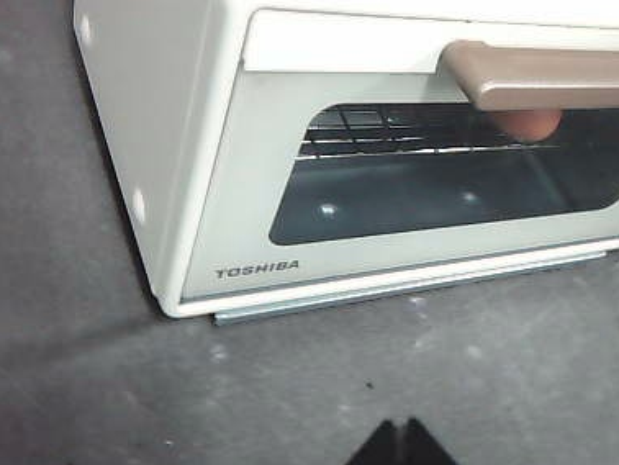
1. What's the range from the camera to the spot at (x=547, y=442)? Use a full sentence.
The estimated depth of the spot at (x=547, y=442) from the camera is 15.5 inches.
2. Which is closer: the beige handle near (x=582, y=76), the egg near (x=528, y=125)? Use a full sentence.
Checking the beige handle near (x=582, y=76) against the egg near (x=528, y=125), the one with less depth is the beige handle.
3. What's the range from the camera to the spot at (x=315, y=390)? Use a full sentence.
Measured from the camera, the spot at (x=315, y=390) is 15.0 inches away.
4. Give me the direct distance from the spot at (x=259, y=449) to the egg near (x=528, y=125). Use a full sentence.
Measured in 3D, the distance from the spot at (x=259, y=449) to the egg near (x=528, y=125) is 7.8 inches.
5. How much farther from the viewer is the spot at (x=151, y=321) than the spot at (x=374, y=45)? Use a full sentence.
With the spot at (x=374, y=45) set to zero depth, the spot at (x=151, y=321) sits at 5.0 inches.
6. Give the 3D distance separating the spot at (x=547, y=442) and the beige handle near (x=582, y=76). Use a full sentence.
A string stretched from the spot at (x=547, y=442) to the beige handle near (x=582, y=76) would measure 8.4 inches.
